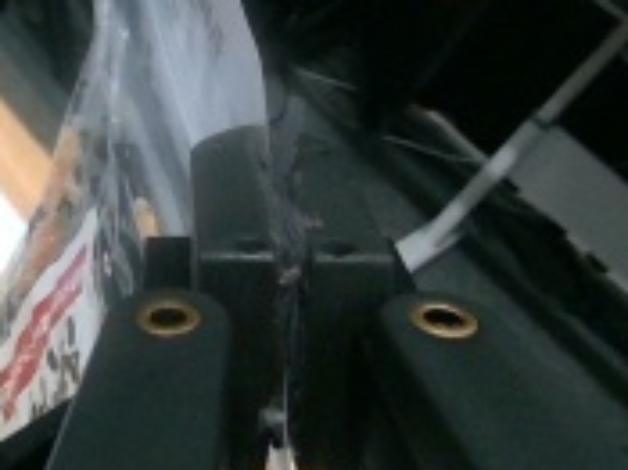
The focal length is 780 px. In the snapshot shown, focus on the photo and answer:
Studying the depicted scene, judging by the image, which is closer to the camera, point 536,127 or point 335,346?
point 335,346

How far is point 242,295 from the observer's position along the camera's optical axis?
0.266 ft

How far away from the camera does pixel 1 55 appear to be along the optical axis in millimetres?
1477

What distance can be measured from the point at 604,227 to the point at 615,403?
0.392 metres

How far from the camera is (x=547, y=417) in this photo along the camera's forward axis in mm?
64

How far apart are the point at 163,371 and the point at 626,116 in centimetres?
169.9

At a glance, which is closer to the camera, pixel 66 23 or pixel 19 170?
pixel 19 170

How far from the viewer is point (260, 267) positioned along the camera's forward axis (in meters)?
0.080

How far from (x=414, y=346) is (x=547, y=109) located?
1.585 m

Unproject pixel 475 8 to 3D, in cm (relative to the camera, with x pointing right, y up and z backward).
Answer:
(31.0, 44.4, -156.2)

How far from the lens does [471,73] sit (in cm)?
195.6

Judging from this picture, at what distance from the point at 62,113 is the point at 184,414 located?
151.0 cm

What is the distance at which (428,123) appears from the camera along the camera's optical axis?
2111mm

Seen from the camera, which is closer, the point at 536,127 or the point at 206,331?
the point at 206,331

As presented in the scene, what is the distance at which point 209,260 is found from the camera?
8.0 cm

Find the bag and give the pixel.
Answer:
[148,69]

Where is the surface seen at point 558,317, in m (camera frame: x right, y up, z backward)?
(0.528, -0.177, -1.871)

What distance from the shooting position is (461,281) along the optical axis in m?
1.774
